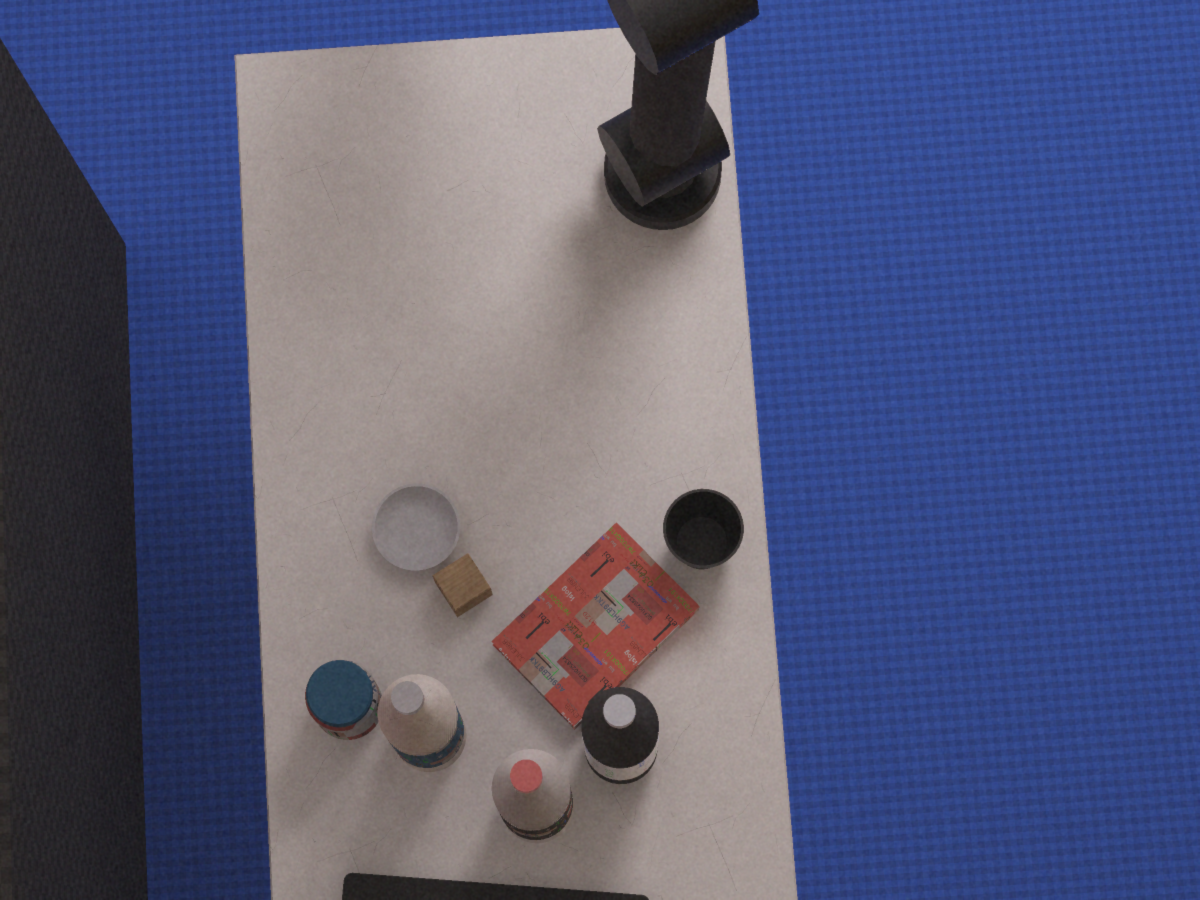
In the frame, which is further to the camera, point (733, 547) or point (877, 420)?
point (877, 420)

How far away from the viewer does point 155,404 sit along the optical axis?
3723mm

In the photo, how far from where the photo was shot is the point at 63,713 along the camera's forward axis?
10.216 ft

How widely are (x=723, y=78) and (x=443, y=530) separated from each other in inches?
23.15

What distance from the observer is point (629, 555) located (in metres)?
2.941

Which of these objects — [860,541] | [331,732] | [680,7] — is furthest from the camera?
[860,541]

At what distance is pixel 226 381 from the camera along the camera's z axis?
372.9 cm

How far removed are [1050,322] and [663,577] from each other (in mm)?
1005

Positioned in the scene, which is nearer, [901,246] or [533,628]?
[533,628]

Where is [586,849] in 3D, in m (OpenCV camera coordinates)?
(-0.014, 0.412, 2.900)

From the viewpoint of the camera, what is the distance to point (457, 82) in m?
3.086

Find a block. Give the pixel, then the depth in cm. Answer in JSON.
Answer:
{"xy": [462, 585], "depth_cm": 291.7}

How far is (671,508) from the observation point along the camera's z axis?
2.901 metres

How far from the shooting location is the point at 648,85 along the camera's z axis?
2672 millimetres

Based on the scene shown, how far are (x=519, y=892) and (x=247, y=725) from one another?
2.762 feet

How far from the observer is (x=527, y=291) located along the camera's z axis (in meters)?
3.032

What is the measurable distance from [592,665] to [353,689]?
254 mm

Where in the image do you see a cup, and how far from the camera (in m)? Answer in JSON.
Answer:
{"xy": [703, 528], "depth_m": 2.968}

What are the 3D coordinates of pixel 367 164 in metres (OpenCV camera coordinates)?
(-0.254, -0.311, 3.066)
